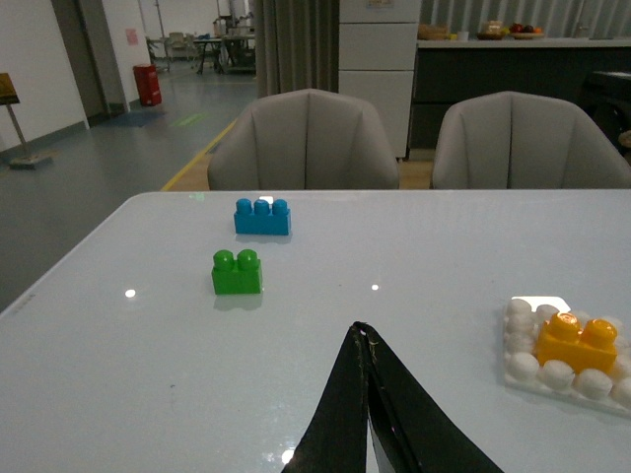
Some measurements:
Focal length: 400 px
**Question:** Please identify which of the spot at (265, 116) and the spot at (380, 314) is nearest the camera.
a: the spot at (265, 116)
b: the spot at (380, 314)
**Answer:** b

**Question:** Which of the spot at (235, 269) and the spot at (356, 261) is the camera farther from?
a: the spot at (235, 269)
b: the spot at (356, 261)
**Answer:** b

**Question:** distance camera the spot at (323, 277)
a: 862 millimeters
b: 395 millimeters
c: 583 millimeters
d: 267 millimeters
**Answer:** c

**Question:** Let me know the depth of the spot at (534, 272).
a: 588 millimeters
b: 3369 millimeters
c: 1882 millimeters
d: 1052 millimeters
**Answer:** a

**Question:** What is the distance between the camera and the spot at (276, 439)?
a: 689 millimeters
b: 1334 millimeters
c: 184 millimeters
d: 356 millimeters
**Answer:** d

